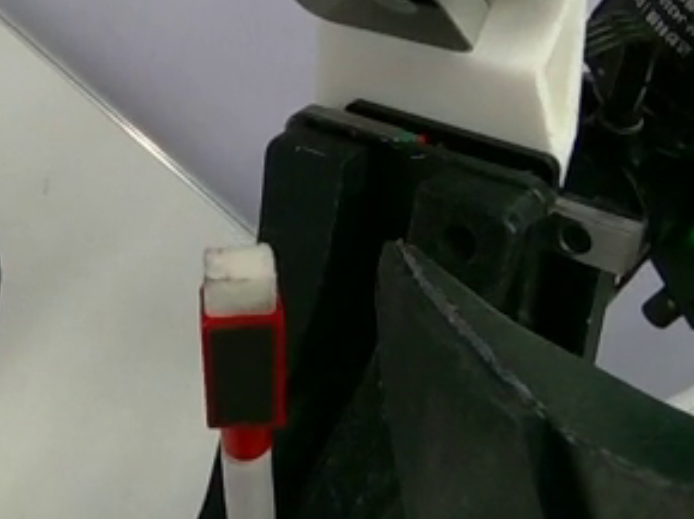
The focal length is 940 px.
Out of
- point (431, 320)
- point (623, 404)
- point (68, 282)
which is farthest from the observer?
point (68, 282)

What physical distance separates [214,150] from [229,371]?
2.440ft

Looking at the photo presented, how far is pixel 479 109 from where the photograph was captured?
7.71 inches

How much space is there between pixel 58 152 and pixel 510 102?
0.62 metres

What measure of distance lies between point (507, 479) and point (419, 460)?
0.04 metres

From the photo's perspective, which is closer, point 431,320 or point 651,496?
point 651,496

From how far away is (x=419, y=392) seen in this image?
4.83 inches

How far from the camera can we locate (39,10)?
2.774ft

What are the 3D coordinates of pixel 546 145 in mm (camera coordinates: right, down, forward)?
(39, -23, 193)

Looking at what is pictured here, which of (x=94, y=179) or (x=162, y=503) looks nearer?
(x=162, y=503)

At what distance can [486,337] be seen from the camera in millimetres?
106

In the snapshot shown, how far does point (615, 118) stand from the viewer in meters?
0.25

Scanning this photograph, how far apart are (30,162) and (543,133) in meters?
0.60

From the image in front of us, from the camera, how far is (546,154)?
19.3 cm

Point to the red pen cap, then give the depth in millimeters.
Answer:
[238, 366], 153 millimeters

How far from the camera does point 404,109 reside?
207 mm

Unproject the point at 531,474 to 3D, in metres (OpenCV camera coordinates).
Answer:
(0.014, 0.017, 0.079)

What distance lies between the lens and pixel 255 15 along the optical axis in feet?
2.62
